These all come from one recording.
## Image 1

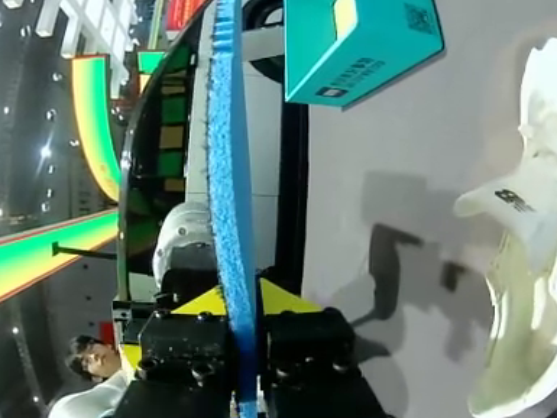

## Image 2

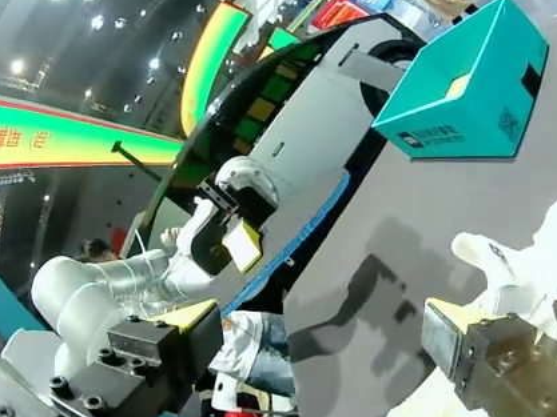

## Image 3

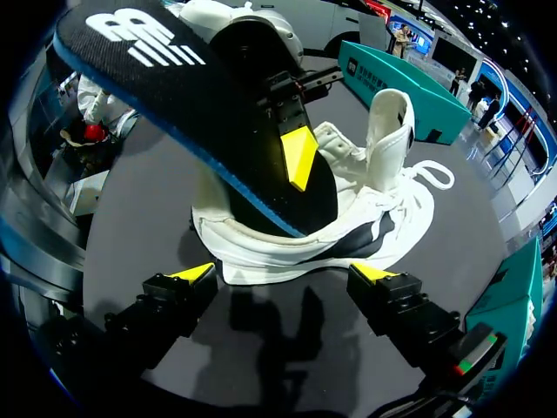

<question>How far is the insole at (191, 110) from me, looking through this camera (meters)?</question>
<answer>0.06 meters</answer>
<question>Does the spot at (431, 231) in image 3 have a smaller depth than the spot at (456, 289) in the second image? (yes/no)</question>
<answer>yes</answer>
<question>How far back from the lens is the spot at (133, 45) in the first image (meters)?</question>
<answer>5.47 meters</answer>
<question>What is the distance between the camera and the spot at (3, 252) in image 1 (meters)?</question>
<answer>3.92 meters</answer>
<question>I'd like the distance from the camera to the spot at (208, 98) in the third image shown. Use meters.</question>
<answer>0.07 meters</answer>
